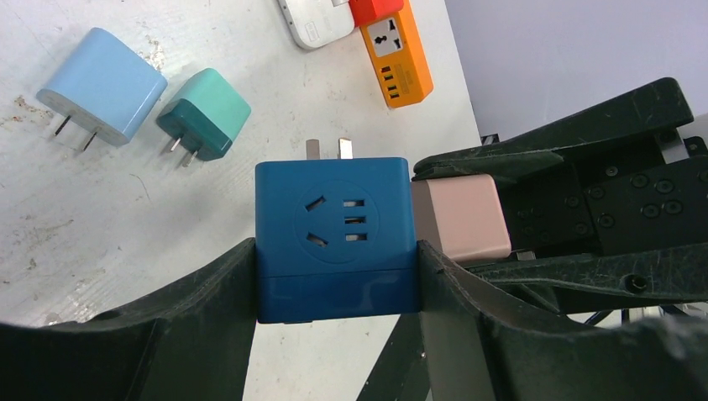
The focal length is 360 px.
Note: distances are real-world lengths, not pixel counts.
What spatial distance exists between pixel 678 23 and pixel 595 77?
116 mm

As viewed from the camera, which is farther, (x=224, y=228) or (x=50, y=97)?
(x=224, y=228)

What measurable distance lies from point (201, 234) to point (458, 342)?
20.6 centimetres

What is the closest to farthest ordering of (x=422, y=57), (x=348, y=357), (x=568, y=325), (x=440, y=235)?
(x=568, y=325)
(x=440, y=235)
(x=348, y=357)
(x=422, y=57)

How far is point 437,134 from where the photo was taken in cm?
54.8

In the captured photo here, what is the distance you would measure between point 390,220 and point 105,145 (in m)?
0.172

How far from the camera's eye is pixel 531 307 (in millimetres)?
80

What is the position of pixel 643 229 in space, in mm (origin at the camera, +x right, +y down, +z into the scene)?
(137, 14, 170)

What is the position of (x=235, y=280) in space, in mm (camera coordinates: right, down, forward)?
(-37, 25, 112)

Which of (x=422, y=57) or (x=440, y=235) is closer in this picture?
(x=440, y=235)

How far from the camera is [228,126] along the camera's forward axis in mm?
235

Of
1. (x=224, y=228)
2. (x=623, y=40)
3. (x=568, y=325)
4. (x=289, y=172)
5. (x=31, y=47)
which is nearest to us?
(x=568, y=325)

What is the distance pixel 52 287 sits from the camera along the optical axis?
180 mm

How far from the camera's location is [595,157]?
189mm

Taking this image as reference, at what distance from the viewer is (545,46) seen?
24.47 inches

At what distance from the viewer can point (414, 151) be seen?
19.23 inches

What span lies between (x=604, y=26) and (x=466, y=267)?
61.3cm

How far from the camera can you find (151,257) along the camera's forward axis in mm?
219

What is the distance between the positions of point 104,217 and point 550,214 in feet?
0.806

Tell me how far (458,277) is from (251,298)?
7.2 cm

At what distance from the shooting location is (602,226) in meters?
0.180

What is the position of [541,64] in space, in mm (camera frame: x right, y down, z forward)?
(330, -240, 640)

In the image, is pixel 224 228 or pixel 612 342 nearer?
pixel 612 342
